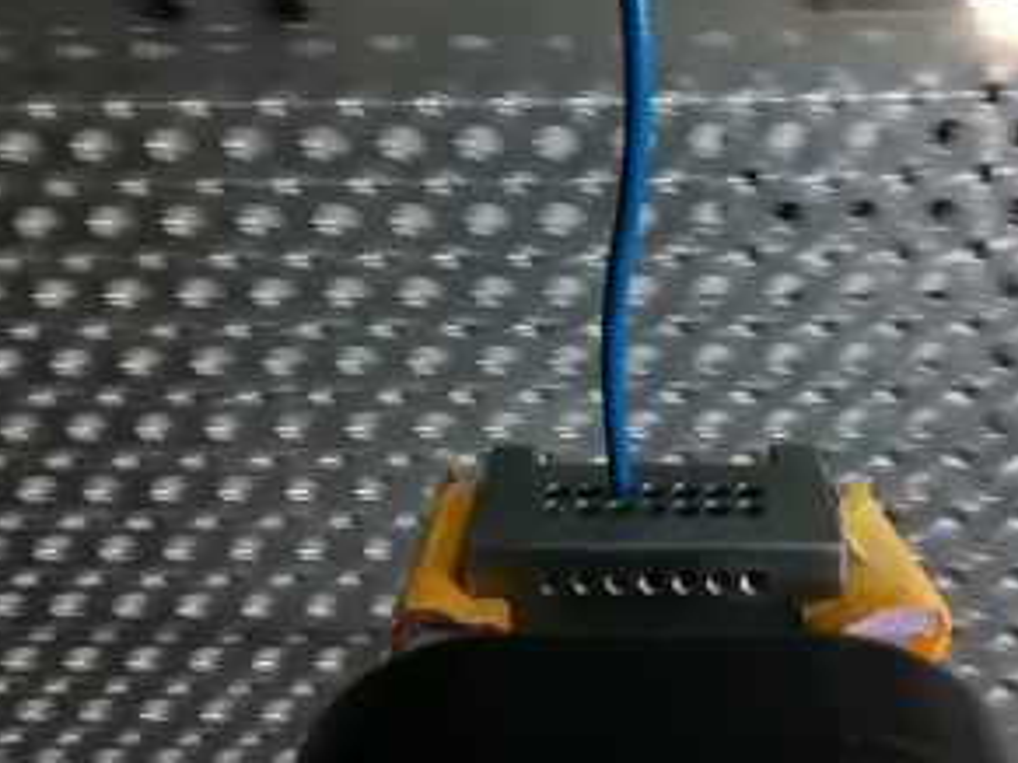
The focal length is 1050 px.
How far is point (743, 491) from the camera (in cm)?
12.2
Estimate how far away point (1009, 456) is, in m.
0.303
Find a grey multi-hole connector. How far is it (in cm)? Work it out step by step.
Pixel: (697, 558)
Edges: (466, 542), (840, 537)
Span in pixels = √((840 - 466)² + (542 - 537)²) = 374 px
Actual span ≈ 4.1 cm
Distance from the camera = focal length · actual span / span in pixels = 1050 · 4.1 / 374 = 11.5 cm
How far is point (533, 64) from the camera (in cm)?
26.6
